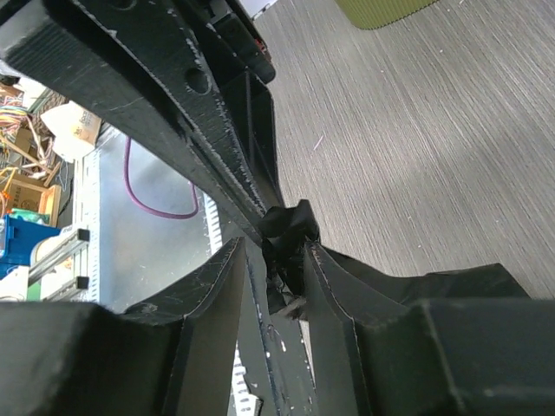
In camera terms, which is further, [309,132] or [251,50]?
[309,132]

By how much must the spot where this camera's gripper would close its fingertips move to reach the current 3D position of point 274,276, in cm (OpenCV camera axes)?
(0.1, 1.4, 0.5)

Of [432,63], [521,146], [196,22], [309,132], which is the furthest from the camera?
[309,132]

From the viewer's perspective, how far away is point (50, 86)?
10.7cm

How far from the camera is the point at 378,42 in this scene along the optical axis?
0.464m

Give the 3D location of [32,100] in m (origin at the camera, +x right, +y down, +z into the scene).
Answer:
(-0.882, -0.385, 1.202)

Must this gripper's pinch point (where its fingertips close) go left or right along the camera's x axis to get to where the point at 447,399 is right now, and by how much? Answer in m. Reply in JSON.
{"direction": "right", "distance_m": 0.018}

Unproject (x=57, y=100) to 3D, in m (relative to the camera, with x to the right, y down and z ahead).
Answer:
(-0.782, -0.380, 1.188)

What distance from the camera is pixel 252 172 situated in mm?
144

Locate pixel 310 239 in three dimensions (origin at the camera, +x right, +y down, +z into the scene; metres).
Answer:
(0.014, 0.014, 0.146)

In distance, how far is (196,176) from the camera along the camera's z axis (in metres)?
0.138

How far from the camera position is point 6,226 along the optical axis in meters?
2.087

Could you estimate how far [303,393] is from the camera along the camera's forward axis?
40.8 cm

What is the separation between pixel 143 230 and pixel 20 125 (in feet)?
10.488

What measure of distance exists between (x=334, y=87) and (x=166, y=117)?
411 mm

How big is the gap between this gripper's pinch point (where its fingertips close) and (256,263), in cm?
35.1

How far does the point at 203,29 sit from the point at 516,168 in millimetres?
341

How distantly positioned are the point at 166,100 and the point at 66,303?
103 mm

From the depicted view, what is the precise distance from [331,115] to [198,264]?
1.042 ft

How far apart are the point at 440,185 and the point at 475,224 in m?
0.056

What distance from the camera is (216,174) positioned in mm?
138

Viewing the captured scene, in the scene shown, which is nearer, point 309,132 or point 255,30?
point 255,30

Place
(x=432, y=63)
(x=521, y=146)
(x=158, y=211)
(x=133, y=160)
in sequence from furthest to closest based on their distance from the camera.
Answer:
(x=133, y=160), (x=158, y=211), (x=432, y=63), (x=521, y=146)

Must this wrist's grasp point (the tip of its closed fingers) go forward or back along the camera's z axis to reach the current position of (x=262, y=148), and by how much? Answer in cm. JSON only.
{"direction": "forward", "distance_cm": 2.1}

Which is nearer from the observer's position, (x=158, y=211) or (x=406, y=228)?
(x=406, y=228)

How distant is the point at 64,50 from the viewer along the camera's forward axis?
100mm

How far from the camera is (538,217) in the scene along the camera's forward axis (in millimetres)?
317
